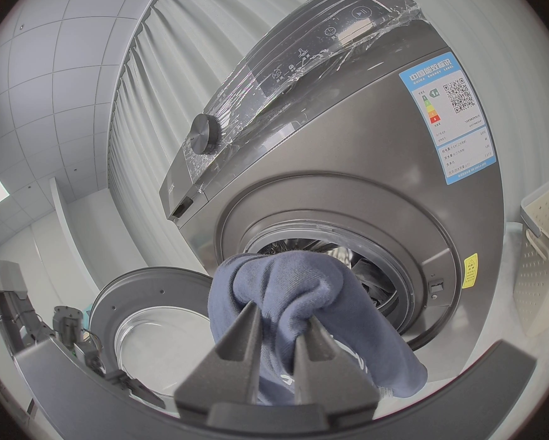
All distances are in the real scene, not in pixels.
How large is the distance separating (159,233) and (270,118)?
86.28 inches

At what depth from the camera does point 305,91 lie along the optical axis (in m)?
0.130

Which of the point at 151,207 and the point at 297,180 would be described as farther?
the point at 151,207

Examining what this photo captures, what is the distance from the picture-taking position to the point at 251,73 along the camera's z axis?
14.5 centimetres

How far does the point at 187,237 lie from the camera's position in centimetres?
39.9

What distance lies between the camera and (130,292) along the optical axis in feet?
0.862

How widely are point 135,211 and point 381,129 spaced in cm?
286.7

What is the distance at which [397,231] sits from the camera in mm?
159

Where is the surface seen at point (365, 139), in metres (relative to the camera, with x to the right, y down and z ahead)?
(0.085, -0.074, 0.130)

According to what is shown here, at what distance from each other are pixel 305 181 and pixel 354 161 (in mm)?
60

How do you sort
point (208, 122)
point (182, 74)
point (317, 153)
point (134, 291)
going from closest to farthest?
point (317, 153) < point (208, 122) < point (134, 291) < point (182, 74)

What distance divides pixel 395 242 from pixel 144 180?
2.062m

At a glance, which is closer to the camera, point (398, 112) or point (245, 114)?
point (398, 112)

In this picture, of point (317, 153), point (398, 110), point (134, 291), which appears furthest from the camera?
point (134, 291)

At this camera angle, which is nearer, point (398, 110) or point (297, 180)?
point (398, 110)

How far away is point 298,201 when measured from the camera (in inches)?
8.09

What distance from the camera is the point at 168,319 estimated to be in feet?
0.952

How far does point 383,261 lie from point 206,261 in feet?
1.292

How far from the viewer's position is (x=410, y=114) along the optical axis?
0.325 ft

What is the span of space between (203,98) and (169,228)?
136.1 centimetres

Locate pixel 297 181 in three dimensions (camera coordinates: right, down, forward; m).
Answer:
(0.028, -0.046, 0.189)

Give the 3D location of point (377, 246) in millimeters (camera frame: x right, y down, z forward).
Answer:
(124, 33, 176)

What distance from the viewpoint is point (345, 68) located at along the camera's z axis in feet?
0.343
